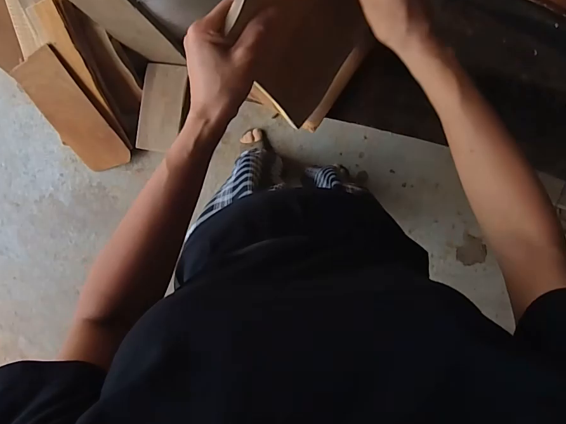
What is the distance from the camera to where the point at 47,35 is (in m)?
0.878

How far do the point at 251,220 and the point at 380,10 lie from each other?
0.788ft

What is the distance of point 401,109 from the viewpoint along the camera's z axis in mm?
551

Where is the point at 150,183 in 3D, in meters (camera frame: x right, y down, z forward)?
(-0.113, -0.023, 0.322)

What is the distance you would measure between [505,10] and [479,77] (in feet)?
0.416

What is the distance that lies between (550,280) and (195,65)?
344 millimetres

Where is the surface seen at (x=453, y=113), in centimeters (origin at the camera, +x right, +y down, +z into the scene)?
(14.9, -8.3, 30.9)

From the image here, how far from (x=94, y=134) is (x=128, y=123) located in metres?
0.119

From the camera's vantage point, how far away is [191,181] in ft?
1.096

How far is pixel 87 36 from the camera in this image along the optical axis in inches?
36.54

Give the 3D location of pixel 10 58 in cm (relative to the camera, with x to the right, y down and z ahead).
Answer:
(-97.6, -51.4, 105.5)

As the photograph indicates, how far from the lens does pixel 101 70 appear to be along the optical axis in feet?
3.322

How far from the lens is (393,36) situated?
309 millimetres

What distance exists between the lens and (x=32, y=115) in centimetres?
125.7

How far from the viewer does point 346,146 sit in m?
1.280

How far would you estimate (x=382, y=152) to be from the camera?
128.6cm
